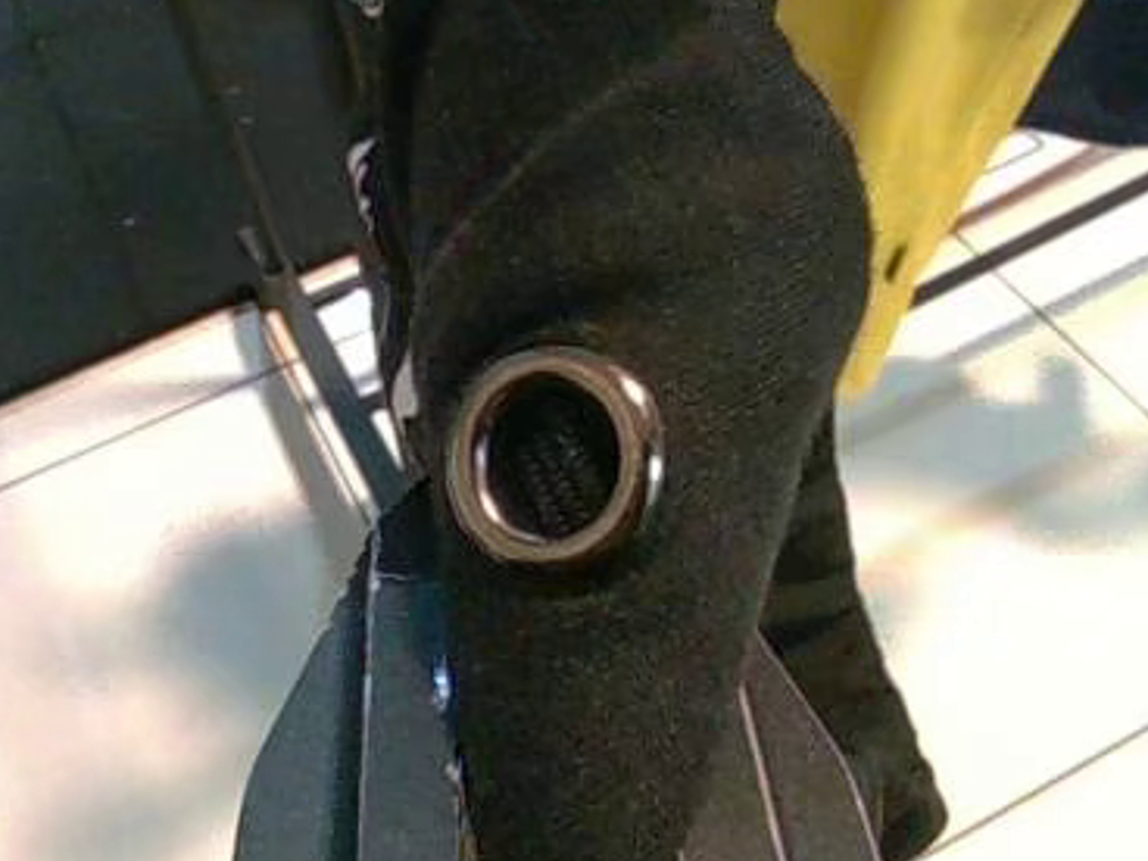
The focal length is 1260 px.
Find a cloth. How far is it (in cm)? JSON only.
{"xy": [619, 179], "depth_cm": 6.9}
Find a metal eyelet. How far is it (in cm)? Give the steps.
Pixel: (544, 369)
Opposite edges: (555, 347), (555, 563)
Size in the image = 563 - 347 = 216 px
Physical size ≈ 1.1 cm
Depth = focal length · physical size / size in the image = 1260 · 1.1 / 216 = 6.4 cm
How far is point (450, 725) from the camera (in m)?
0.073
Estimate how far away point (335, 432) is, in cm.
90.4
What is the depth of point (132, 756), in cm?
77.4
